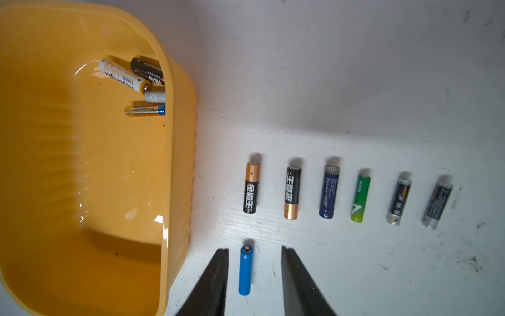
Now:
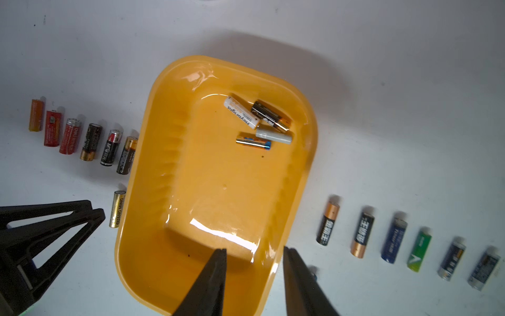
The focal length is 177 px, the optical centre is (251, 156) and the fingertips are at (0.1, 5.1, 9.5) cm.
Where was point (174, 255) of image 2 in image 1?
[100, 256]
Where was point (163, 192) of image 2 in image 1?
[64, 190]
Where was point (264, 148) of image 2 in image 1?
[159, 114]
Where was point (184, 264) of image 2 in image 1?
[112, 265]
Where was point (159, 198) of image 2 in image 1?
[62, 198]
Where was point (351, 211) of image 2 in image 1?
[277, 168]
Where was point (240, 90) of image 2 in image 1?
[118, 49]
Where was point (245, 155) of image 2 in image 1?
[146, 128]
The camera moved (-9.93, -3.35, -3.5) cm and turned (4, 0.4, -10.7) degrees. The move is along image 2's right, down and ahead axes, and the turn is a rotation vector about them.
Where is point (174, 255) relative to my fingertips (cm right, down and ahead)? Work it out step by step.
Same point in image 1: (100, 256)
Lens distortion: small
With the camera's turn undone = (100, 256) rotated by (-4, -0.4, 10.7) degrees = (74, 242)
Shift in x = 74 − 174 = -100 px
Pixels from centre = 74 − 251 = -177 px
Depth = (focal length × move right − pixels from centre × move ahead) / shift = (177 × (-9.93) − (-177) × (-3.5)) / (-100) = (-1757.61 − 619.5) / (-100) = -2377.11 / (-100) = 23.8 cm
Right of the camera ≈ -10.4 cm
Down from the camera ≈ 12.4 cm
From the fingertips = (right, down, depth) − fingertips = (-10.4, 12.4, 23.8) − (0.1, 5.1, 9.5) = (-10.5, 7.3, 14.3) cm
Would closing now pinch that exact spot? no
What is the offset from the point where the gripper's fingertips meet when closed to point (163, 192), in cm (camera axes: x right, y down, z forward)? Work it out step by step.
Same point in image 1: (64, 190)
Lens distortion: small
With the camera's turn undone = (64, 190) rotated by (-4, -0.4, 10.7) degrees = (55, 167)
Shift in x = 55 − 163 = -108 px
Pixels from centre = 55 − 251 = -196 px
Depth = (focal length × move right − pixels from centre × move ahead) / shift = (177 × (-9.93) − (-196) × (-3.5)) / (-108) = (-1757.61 − 686) / (-108) = -2443.61 / (-108) = 22.6 cm
Right of the camera ≈ -11.3 cm
Down from the camera ≈ 4.2 cm
From the fingertips = (right, down, depth) − fingertips = (-11.3, 4.2, 22.6) − (0.1, 5.1, 9.5) = (-11.4, -0.9, 13.1) cm
Would closing now pinch that exact spot? no
